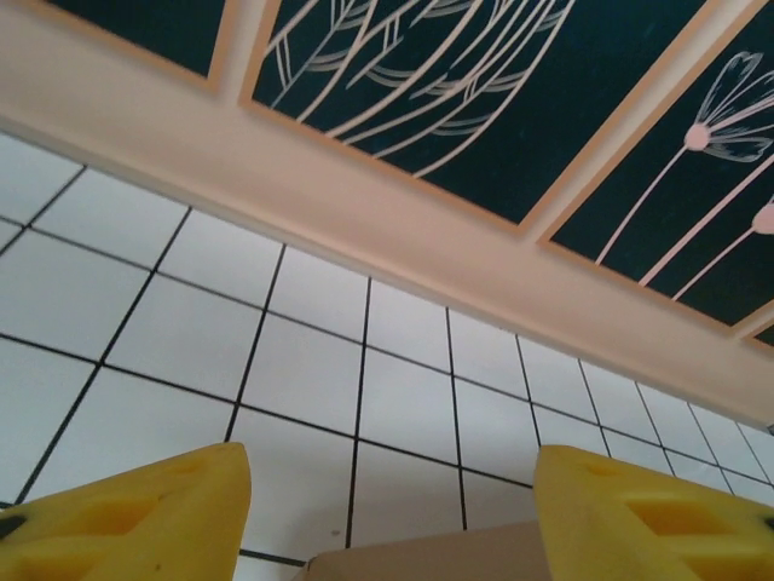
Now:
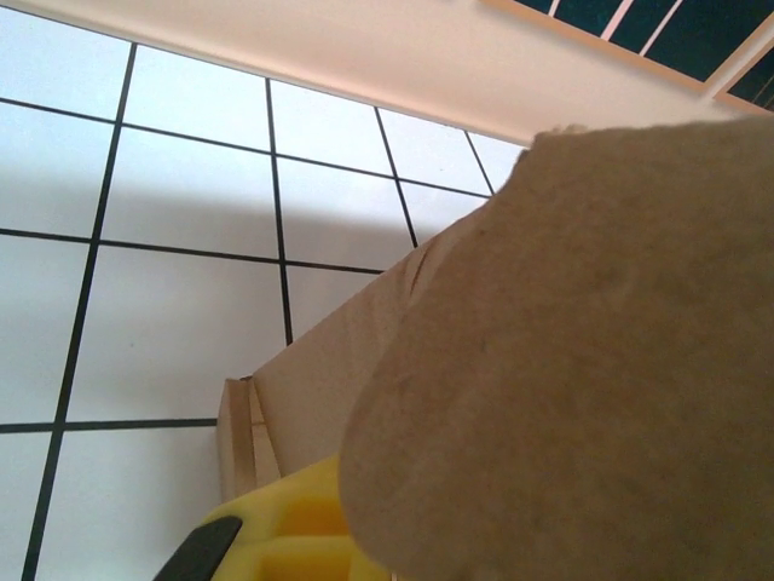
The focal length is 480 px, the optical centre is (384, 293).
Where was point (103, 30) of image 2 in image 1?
[266, 233]
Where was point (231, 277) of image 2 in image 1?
[319, 447]
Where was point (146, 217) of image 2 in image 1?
[272, 389]
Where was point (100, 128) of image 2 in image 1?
[253, 314]
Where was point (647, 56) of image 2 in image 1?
[679, 301]
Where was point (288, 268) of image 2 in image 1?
[359, 445]
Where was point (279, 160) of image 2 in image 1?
[367, 351]
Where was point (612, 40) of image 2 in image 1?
[649, 285]
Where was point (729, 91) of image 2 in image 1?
[756, 337]
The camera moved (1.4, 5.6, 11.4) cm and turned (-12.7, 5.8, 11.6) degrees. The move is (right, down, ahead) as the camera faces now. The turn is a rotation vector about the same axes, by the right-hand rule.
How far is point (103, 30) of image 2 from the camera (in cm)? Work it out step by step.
Same point in image 1: (266, 233)
Lens distortion: small
Without the rotation = (266, 233) rotated by (12.7, -5.8, -11.6) degrees = (184, 150)
Shift in y = 150 - 30 = 120 px
Pixels from centre = 150 - 293 = -143 px
Depth = (focal length * move down - pixels from centre * move ahead) / shift = (480 * 5.6 - (-143) * 11.4) / 120 = (2688 - (-1630.2)) / 120 = 4318.2 / 120 = 36.0 cm
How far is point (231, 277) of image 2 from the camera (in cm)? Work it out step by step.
Same point in image 1: (319, 447)
Lens distortion: small
Without the rotation = (319, 447) rotated by (12.7, -5.8, -11.6) degrees = (294, 352)
Shift in y = 352 - 277 = 75 px
Pixels from centre = 352 - 293 = 59 px
Depth = (focal length * move down - pixels from centre * move ahead) / shift = (480 * 5.6 - 59 * 11.4) / 75 = (2688 - 672.6) / 75 = 2015.4 / 75 = 26.9 cm
